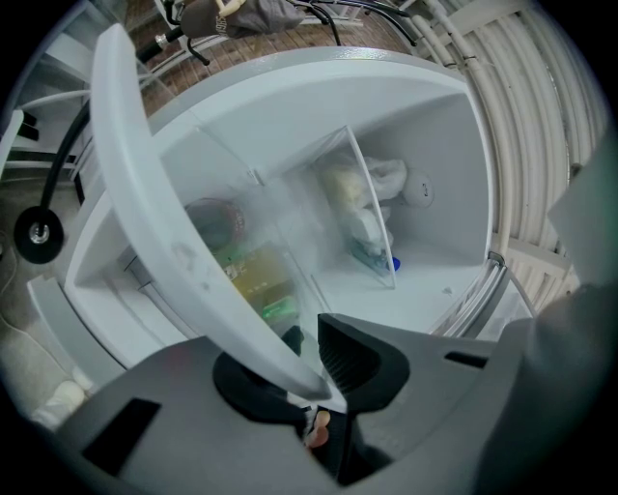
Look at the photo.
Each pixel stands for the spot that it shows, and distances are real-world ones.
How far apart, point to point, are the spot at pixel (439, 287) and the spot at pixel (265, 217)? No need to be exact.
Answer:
Straight line: 59 cm.
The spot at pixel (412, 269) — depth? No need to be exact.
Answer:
Depth: 39 cm.
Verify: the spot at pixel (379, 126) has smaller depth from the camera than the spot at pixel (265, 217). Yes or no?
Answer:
yes
